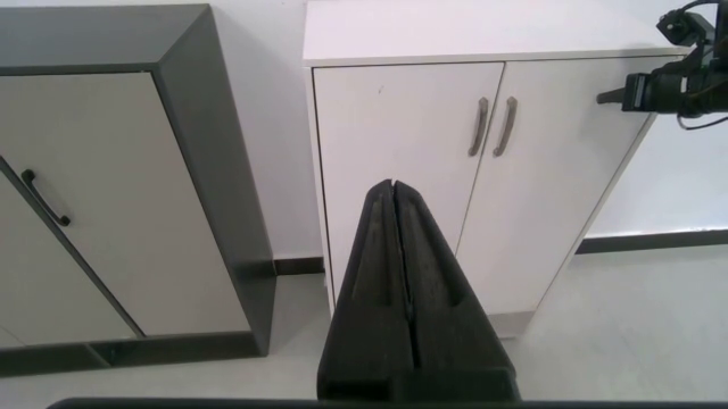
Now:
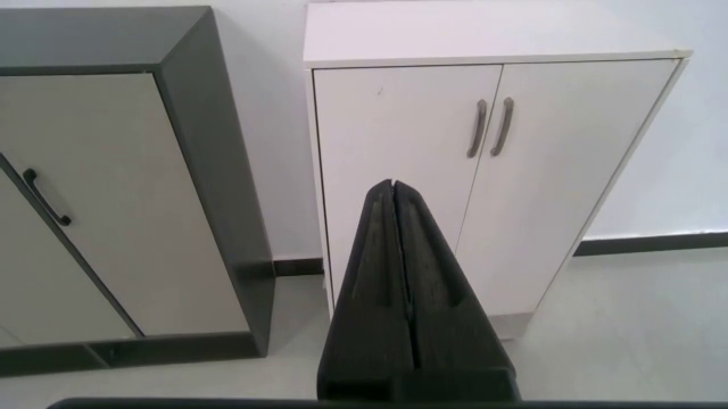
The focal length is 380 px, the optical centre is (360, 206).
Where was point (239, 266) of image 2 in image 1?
[239, 265]
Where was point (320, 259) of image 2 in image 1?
[320, 258]
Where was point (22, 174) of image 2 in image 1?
[20, 175]
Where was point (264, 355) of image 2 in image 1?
[265, 354]
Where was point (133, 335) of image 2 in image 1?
[134, 335]
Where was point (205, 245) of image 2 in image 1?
[205, 245]
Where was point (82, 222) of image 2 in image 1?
[82, 222]
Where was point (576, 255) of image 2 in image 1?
[578, 252]
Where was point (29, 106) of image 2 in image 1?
[26, 106]
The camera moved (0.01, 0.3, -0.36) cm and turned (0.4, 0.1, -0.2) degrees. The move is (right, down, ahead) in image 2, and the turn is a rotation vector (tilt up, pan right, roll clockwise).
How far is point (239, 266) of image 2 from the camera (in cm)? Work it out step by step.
Match in image 1: (239, 265)
Lens distortion: small
Corrected for the turn = (239, 265) rotated by (-0.4, -0.1, 0.2) degrees = (238, 267)
Shift in x = 238 - 239 = -1 px, too small to triangulate
Depth ≈ 78.3 cm
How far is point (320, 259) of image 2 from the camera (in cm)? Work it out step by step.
Match in image 1: (320, 258)
Lens distortion: small
Corrected for the turn = (320, 258) rotated by (-0.4, -0.1, 0.2) degrees = (319, 261)
Shift in y = 261 - 259 = 2 px, too small to triangulate
Depth ≈ 115.0 cm
